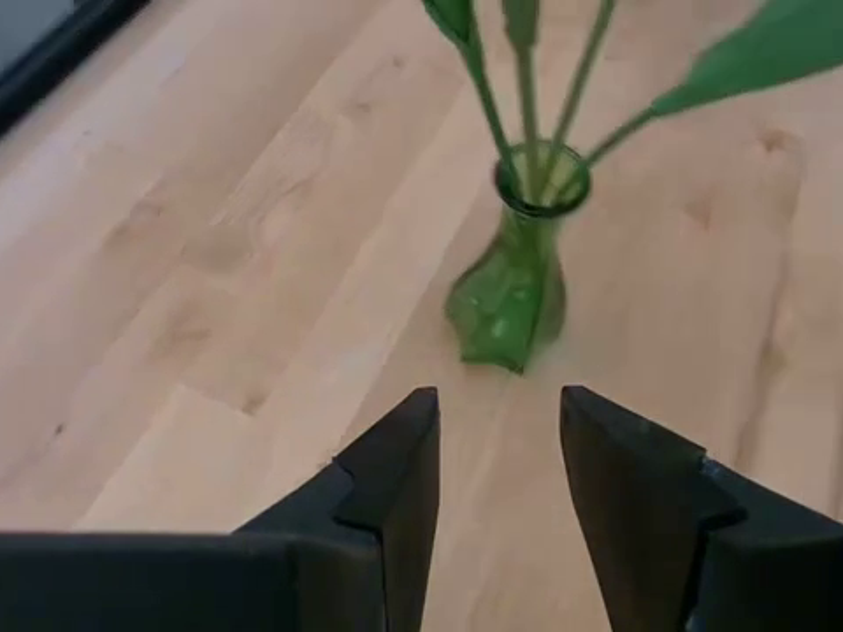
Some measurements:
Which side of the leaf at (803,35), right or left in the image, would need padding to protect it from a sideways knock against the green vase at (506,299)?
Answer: left
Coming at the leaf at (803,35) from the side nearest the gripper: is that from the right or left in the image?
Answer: left
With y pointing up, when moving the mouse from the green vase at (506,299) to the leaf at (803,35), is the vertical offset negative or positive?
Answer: positive
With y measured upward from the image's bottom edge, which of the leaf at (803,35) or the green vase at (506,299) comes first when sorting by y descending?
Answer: the leaf
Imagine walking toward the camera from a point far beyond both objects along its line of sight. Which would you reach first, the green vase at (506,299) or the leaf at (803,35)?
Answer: the green vase
